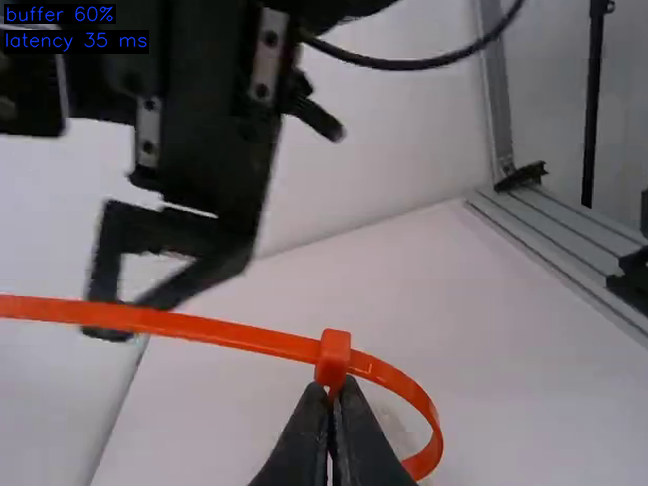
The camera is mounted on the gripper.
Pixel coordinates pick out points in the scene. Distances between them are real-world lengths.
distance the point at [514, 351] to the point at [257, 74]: 467 millimeters
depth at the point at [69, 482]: 493 millimeters
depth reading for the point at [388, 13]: 762 millimeters
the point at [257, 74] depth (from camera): 161 millimeters
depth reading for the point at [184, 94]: 163 millimeters
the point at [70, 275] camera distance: 641 millimeters
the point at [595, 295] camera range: 522 millimeters
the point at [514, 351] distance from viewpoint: 497 millimeters
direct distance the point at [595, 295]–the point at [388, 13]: 592 millimeters
